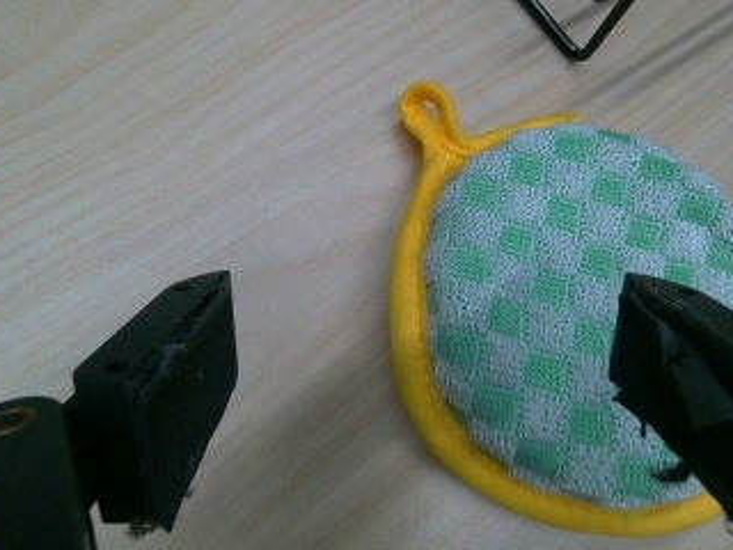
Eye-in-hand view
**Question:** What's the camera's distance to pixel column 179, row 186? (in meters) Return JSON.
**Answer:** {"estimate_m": 0.156}

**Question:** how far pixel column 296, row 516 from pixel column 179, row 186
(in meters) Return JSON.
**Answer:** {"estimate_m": 0.103}

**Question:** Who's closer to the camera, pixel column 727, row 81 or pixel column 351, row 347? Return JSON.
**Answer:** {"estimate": "pixel column 351, row 347"}

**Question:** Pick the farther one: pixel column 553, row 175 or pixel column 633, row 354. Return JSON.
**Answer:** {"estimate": "pixel column 553, row 175"}

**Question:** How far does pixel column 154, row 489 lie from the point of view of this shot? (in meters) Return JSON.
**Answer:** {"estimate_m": 0.066}

